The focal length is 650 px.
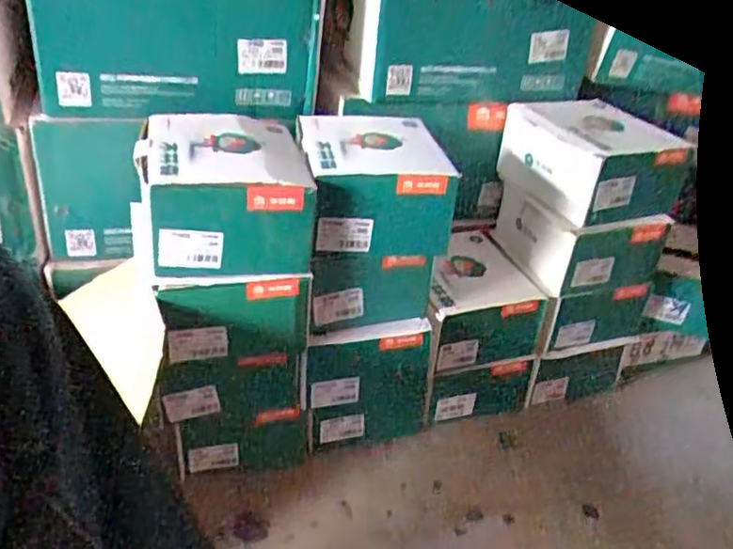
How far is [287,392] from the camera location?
78.9 centimetres

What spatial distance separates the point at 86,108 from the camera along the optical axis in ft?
2.438

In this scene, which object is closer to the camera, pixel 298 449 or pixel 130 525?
pixel 130 525

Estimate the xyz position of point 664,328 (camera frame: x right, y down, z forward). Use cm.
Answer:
(46.2, 8.4, 100.7)

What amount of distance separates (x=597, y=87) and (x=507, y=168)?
219mm

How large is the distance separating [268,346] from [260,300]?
0.072 m

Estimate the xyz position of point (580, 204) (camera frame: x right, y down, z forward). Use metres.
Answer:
(0.280, -0.092, 0.853)

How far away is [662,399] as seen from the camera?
1044mm

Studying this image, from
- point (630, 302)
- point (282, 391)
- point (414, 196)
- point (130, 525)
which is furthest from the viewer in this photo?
point (630, 302)

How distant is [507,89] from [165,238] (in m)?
0.590

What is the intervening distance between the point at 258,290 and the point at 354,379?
184 millimetres

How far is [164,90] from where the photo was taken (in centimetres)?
76.7

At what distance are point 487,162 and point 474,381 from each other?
1.081ft

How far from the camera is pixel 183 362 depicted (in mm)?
703

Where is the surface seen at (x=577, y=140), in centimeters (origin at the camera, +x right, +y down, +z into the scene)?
(27.3, -17.3, 84.0)

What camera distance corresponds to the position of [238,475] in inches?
32.60

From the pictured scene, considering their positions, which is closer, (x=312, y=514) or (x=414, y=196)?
(x=414, y=196)

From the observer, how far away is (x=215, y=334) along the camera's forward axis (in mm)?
695

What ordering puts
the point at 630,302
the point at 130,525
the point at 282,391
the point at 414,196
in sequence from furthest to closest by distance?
the point at 630,302, the point at 282,391, the point at 414,196, the point at 130,525

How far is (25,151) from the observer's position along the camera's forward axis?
0.736 meters

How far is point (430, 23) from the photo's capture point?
0.990 metres

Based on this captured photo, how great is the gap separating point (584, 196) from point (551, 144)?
89 millimetres
